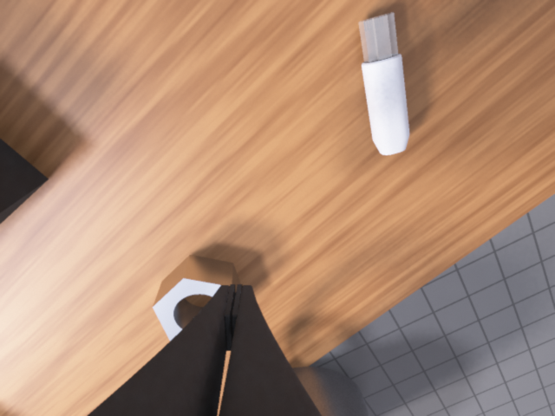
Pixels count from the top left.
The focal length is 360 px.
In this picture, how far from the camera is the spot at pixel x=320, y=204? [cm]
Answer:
~17.5 cm
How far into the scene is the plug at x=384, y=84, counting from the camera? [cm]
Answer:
~14.1 cm
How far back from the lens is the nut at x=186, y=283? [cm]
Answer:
~16.4 cm
